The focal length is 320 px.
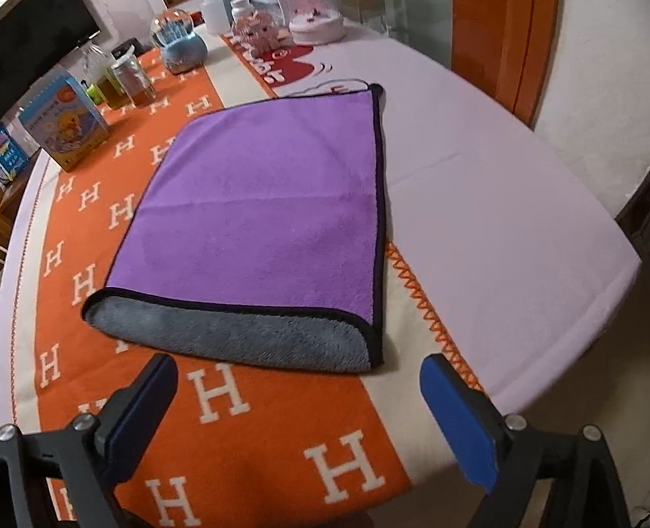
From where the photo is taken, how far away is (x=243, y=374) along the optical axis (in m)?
0.23

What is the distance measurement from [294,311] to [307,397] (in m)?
0.07

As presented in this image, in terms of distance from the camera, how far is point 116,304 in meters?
0.26

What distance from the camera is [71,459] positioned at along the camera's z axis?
46 millimetres

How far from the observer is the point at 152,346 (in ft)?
0.82

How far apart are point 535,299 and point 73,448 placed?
295mm

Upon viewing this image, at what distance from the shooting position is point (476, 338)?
8.46 inches

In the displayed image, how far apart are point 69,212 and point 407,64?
0.59 meters

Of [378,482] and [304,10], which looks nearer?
[378,482]

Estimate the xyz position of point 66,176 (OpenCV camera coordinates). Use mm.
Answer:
(-500, -176, 441)

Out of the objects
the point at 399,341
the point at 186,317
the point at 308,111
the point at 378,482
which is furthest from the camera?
the point at 308,111

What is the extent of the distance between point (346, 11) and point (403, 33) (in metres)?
0.18

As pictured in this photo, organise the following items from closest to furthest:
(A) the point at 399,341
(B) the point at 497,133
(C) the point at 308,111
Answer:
(A) the point at 399,341 < (B) the point at 497,133 < (C) the point at 308,111

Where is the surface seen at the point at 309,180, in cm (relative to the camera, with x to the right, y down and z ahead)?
(-1.4, -8.3, 30.5)

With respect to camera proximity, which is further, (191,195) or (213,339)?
(191,195)

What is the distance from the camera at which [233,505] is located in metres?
0.18

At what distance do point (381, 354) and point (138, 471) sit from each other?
23.3 cm

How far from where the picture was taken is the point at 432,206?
275mm

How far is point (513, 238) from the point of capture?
0.813ft

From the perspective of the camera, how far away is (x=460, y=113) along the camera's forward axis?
334mm

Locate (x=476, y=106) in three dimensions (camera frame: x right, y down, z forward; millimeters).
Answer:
(202, -205, 340)

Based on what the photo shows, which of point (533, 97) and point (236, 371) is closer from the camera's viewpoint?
point (236, 371)

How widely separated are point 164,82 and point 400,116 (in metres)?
0.52
